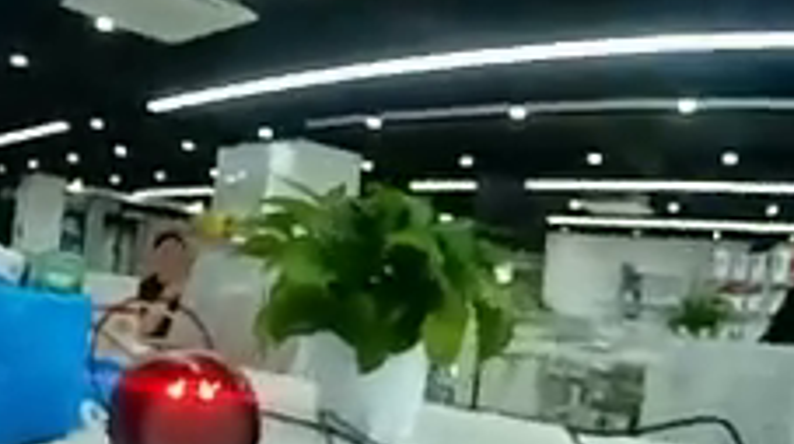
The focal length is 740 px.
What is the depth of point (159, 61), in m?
4.81
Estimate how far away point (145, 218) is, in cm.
503.8
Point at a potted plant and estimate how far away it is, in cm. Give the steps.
Location: (383, 288)
Endpoints: (294, 199), (438, 361)
Apparent size = sqrt((438 - 294)^2 + (361 - 199)^2) = 217 px
Physical size ≈ 25.4 cm
Distance from the camera = focal length * physical size / apparent size = 740 * 25.4 / 217 = 86.6 cm
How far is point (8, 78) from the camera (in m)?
5.01
